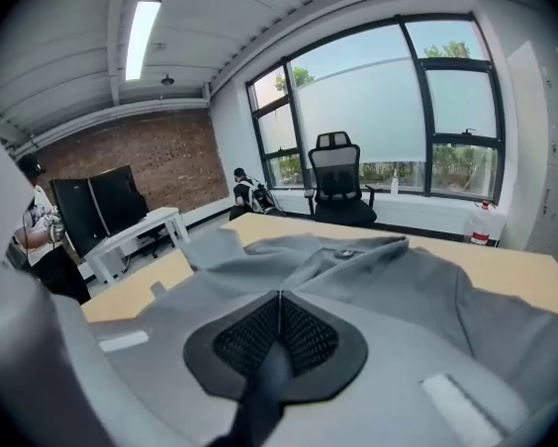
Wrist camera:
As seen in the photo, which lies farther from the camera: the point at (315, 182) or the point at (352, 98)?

point at (315, 182)

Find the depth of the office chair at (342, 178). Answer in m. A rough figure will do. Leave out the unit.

1.4

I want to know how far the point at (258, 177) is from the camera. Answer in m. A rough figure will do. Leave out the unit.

2.7

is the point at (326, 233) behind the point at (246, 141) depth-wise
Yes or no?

no

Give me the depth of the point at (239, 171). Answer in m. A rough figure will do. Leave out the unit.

2.1

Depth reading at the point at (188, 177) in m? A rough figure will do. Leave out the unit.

2.7

